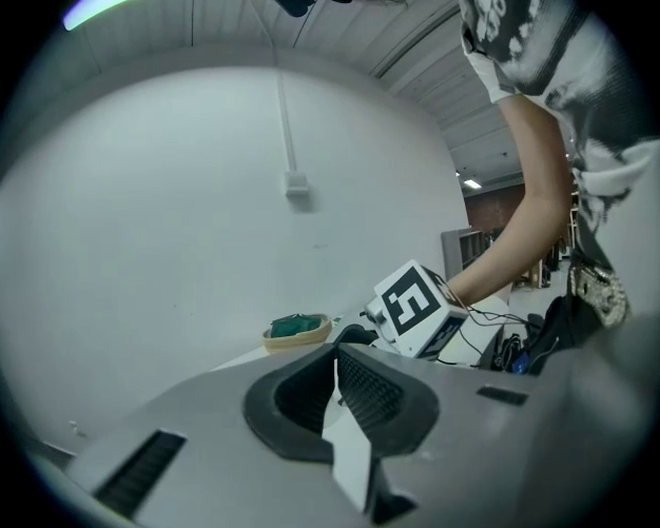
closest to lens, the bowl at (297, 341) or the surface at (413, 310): The surface at (413, 310).
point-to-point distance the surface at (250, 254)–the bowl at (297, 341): 0.36 m.
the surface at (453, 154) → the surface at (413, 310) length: 4.14 m.
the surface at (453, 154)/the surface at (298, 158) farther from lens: The surface at (453, 154).
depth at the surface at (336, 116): 0.73 m.
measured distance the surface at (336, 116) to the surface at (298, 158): 0.44 m.
